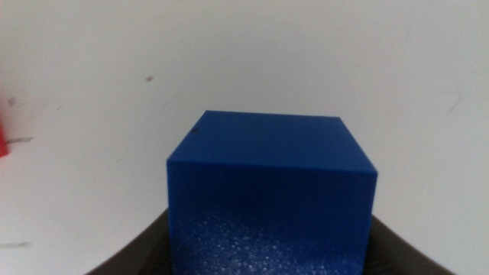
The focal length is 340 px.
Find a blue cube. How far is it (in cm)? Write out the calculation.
Pixel: (272, 173)
Endpoints: (168, 192), (374, 192)
Apparent size = 374 - 168 = 206 px
Actual size ≈ 4.8 cm
Depth = focal length * actual size / apparent size = 340 * 4.8 / 206 = 7.9 cm
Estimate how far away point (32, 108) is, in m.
0.248
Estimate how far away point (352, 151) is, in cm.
9.3
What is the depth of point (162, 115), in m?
0.247
